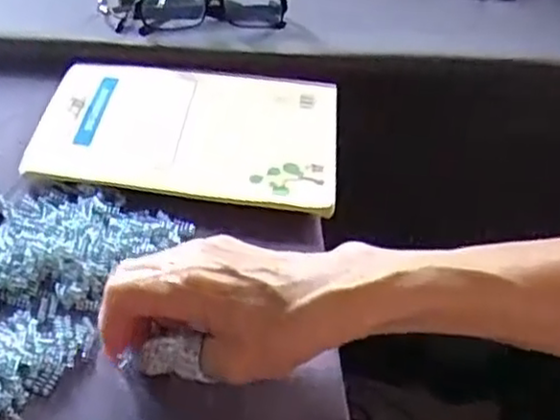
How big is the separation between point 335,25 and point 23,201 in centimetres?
31.7

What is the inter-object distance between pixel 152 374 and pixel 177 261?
2.54 inches

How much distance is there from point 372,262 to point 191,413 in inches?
4.58

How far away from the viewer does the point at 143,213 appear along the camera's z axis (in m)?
0.437

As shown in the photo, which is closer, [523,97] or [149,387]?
[149,387]

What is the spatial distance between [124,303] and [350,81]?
32.4 cm

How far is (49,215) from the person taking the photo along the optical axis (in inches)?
16.74

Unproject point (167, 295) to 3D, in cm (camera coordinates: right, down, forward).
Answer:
(-5.3, 4.0, 32.3)

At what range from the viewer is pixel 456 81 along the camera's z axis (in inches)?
23.20

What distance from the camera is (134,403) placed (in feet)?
1.137

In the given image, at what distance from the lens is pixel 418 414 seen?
32.42 inches

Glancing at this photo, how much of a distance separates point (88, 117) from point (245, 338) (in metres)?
0.236

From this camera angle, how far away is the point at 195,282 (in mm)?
322

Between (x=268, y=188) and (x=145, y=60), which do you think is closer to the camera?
(x=268, y=188)

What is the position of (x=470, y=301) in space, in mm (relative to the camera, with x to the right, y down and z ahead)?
(88, 42, 345)

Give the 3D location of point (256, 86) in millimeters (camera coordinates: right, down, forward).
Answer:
(-18, -96, 534)

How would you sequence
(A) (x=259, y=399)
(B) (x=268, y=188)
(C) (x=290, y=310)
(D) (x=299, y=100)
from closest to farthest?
1. (C) (x=290, y=310)
2. (A) (x=259, y=399)
3. (B) (x=268, y=188)
4. (D) (x=299, y=100)

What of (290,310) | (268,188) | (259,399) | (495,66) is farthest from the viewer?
(495,66)

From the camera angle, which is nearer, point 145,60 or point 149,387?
point 149,387

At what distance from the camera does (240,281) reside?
12.84 inches

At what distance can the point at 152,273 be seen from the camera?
332 millimetres

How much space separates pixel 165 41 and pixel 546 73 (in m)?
0.314

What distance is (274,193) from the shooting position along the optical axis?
0.450 m
